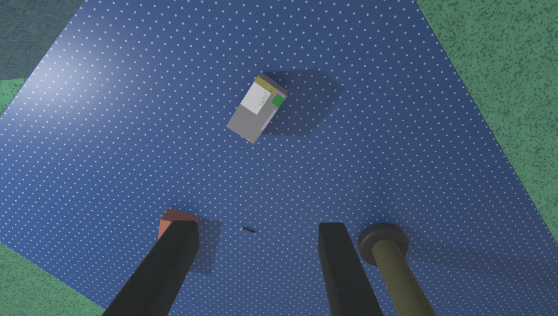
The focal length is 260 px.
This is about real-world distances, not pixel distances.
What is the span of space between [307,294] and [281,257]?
0.116m

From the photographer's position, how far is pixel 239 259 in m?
0.514

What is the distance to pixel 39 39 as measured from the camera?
726 mm

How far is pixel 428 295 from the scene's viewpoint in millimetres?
538

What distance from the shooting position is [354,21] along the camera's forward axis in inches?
13.67

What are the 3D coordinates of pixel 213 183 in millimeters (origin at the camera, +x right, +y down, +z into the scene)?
(-114, 44, 449)

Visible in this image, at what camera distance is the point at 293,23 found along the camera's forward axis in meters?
0.350

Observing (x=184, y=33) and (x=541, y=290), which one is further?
(x=541, y=290)

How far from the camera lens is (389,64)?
36.7cm

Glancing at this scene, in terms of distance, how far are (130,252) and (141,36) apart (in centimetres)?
40.5

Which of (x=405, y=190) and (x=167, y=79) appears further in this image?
(x=405, y=190)

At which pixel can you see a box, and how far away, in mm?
[257,108], 346 mm

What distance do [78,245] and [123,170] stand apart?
0.213 metres

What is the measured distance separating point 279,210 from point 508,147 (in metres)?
1.213

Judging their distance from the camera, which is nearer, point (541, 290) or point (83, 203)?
point (83, 203)

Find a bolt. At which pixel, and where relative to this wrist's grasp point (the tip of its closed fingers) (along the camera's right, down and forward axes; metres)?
[247,229], offset (-0.050, 0.096, 0.355)

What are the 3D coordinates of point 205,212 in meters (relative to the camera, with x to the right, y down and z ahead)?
(-0.135, 0.100, 0.473)

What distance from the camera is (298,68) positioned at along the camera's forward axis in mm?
372

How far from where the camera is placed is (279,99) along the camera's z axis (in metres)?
0.340
